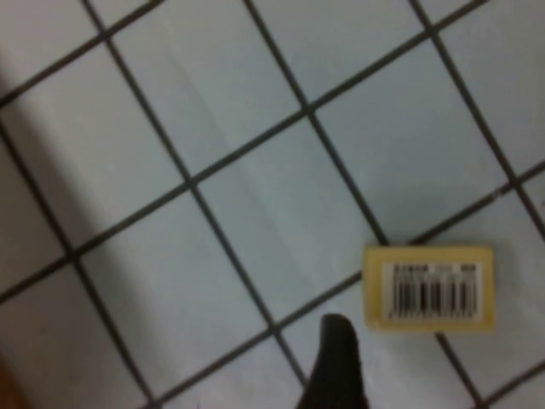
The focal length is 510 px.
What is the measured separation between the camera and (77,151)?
0.21 meters

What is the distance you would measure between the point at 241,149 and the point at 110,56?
2.50 inches

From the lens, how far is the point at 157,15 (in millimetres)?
205

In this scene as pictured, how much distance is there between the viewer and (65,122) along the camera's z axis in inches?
8.14

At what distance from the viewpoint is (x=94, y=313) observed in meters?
0.21

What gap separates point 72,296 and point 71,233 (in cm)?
2.5

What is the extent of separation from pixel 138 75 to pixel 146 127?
21 mm

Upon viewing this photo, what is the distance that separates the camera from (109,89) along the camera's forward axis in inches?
8.10

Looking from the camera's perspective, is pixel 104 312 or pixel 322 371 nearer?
pixel 322 371

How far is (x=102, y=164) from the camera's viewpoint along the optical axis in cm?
20.7

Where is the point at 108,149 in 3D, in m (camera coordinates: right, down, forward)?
(-0.065, -0.026, 0.206)

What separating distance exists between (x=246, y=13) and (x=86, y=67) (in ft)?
0.22

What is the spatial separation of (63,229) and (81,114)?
4.6 centimetres

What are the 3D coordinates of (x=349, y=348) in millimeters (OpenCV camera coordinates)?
(15, 25, 99)

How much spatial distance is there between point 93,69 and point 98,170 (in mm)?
40

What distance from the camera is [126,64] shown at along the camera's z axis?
0.682 ft

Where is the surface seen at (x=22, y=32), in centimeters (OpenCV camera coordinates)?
(-9.8, -7.3, 20.7)

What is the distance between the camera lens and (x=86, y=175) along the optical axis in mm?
207

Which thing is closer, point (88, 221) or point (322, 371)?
point (322, 371)

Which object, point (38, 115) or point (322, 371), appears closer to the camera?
point (322, 371)

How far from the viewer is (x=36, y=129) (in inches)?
8.17
